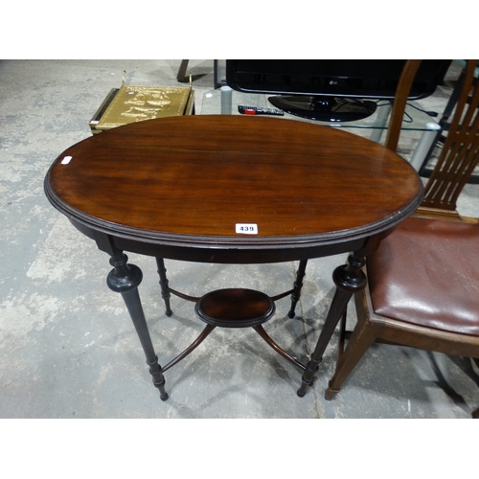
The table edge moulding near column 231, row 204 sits 790 mm from the camera.
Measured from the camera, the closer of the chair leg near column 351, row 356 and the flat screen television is the chair leg.
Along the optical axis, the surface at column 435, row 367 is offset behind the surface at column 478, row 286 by 360 mm.
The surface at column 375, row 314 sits 921 mm from the camera.
